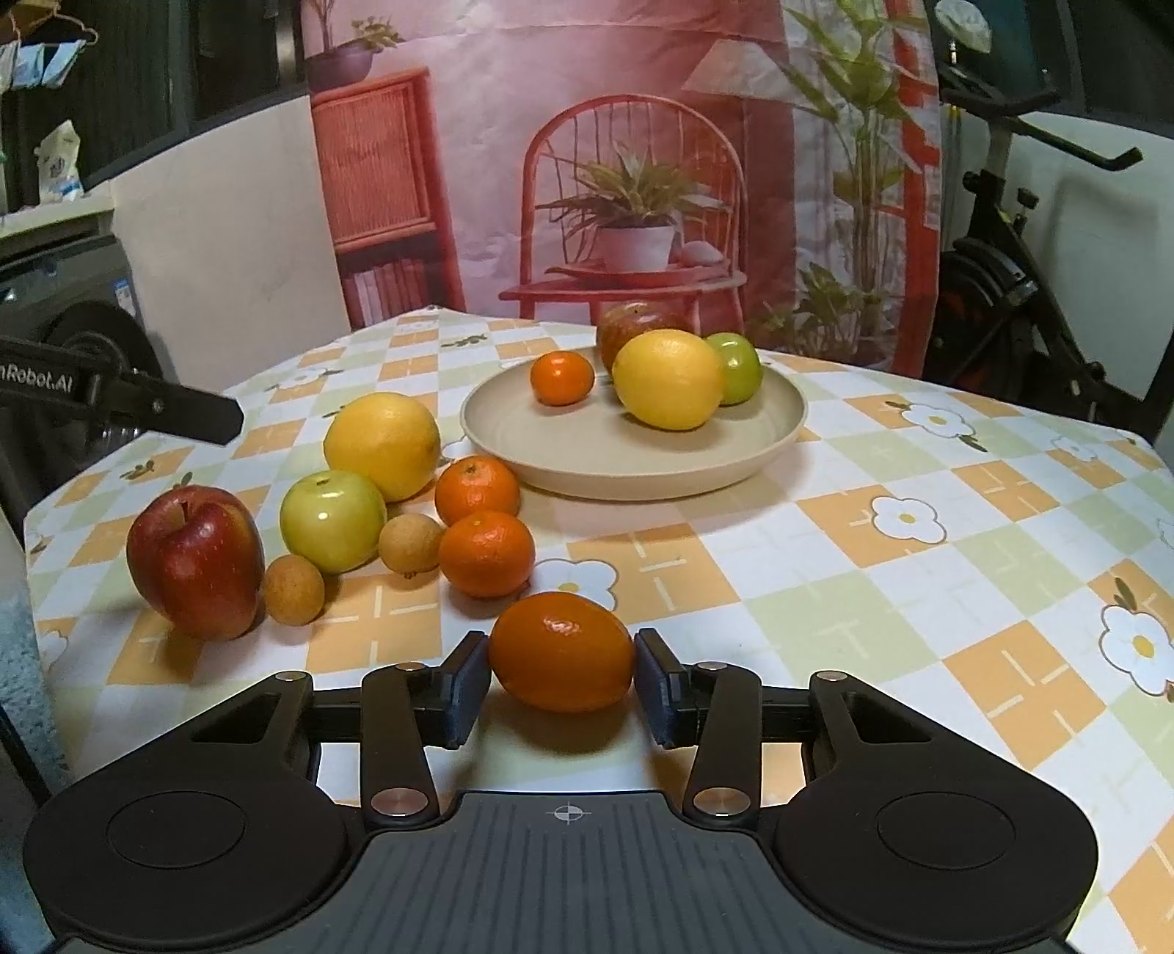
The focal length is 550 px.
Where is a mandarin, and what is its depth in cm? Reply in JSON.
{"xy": [562, 661], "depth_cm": 12.7}
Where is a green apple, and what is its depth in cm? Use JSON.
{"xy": [738, 368], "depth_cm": 30.3}
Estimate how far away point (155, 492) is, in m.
0.333
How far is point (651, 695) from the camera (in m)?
0.111
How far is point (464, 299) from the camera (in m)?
0.907
